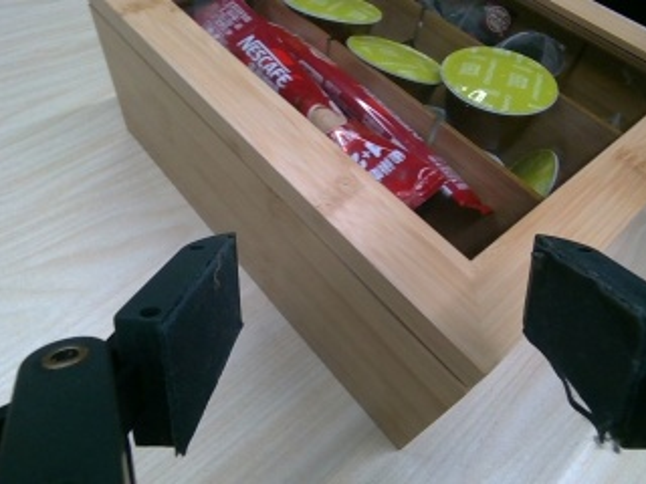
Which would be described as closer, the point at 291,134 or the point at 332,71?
the point at 291,134

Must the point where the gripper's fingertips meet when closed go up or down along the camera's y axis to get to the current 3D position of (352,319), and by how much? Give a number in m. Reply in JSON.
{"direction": "down", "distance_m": 0.019}

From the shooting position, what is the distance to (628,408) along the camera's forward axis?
66 millimetres

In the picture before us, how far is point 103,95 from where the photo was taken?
0.927ft

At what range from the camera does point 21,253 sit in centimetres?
21.0

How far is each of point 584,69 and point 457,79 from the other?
0.363 ft

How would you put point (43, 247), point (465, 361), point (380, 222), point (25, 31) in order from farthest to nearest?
point (25, 31) > point (43, 247) > point (380, 222) > point (465, 361)

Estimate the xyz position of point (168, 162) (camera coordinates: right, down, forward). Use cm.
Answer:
(-7.9, -4.1, 23.0)

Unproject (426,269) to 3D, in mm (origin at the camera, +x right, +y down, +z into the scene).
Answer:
(29, 8, 121)

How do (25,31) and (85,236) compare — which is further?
(25,31)

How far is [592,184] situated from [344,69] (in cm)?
11.7

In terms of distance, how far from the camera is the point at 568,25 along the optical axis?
0.787ft

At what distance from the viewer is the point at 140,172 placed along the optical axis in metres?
0.25

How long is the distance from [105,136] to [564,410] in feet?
0.92

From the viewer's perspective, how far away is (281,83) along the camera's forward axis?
175mm

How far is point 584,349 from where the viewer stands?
0.07 meters

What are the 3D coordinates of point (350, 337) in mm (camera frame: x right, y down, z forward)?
(10, 34, 157)

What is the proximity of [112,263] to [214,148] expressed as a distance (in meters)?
0.09

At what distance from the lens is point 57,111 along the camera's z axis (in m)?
0.27

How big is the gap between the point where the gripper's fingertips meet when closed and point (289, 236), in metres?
0.05

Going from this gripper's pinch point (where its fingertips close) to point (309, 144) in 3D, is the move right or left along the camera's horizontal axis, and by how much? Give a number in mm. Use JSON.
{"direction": "left", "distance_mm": 20}

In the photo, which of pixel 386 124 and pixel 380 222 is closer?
pixel 380 222

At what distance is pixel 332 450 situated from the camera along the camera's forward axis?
0.17 meters

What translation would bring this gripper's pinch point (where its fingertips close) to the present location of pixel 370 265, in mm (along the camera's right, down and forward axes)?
(-3, -1, 9)

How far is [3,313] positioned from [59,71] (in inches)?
6.93

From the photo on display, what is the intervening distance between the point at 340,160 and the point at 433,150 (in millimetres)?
60

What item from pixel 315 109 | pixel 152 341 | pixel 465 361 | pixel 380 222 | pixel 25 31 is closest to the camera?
pixel 152 341
